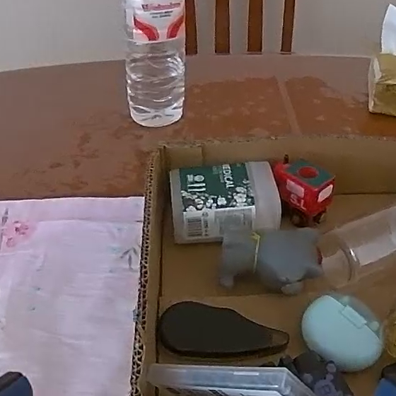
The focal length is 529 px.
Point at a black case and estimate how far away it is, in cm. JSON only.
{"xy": [218, 330], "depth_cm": 34.7}
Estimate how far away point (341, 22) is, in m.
1.27
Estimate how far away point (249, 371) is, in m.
0.26
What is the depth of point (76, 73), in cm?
65.6
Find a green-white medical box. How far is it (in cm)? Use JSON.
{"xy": [221, 201], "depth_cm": 39.2}
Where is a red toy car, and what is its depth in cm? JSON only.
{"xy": [304, 189], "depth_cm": 40.3}
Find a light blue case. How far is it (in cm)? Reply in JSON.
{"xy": [341, 330], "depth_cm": 33.5}
